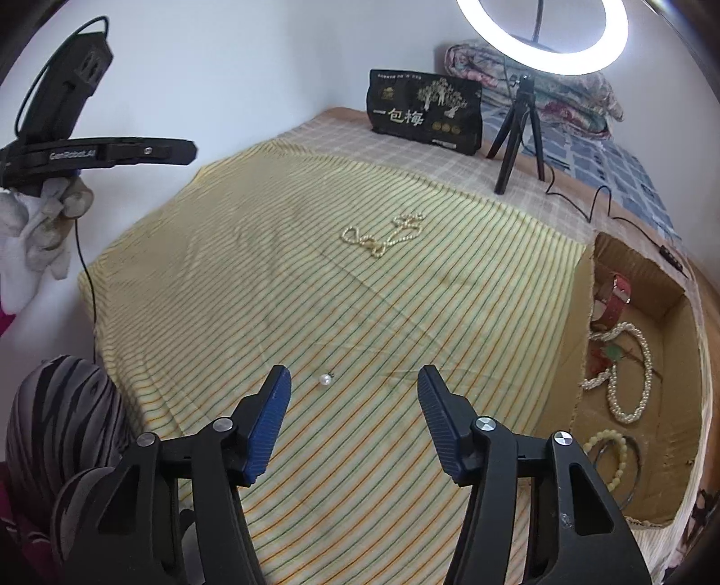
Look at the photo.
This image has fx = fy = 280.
Q: Is the gap between the camera and the small loose pearl at <325, 380> smaller than 10 cm? Reply YES or NO.
A: NO
Q: For this image, is the camera closer to the spot at <225, 373> or not, when compared with the spot at <429, 524>? Reply YES or NO.
A: NO
Q: If you stretched a string from the spot at <388, 407> straight to the small loose pearl at <325, 380>, how long would it be?
A: 5.1 cm
